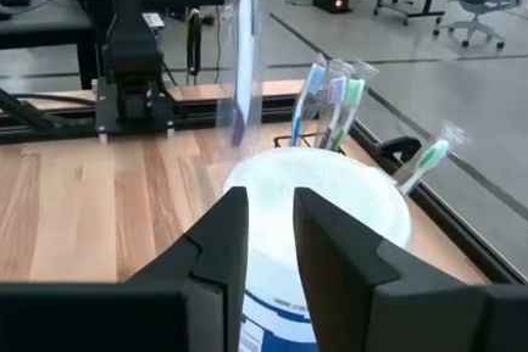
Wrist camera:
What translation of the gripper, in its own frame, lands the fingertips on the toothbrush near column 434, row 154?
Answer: 15.5 centimetres right; 7.4 centimetres down; 20.4 centimetres forward
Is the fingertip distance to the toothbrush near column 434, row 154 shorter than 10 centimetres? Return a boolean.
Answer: false
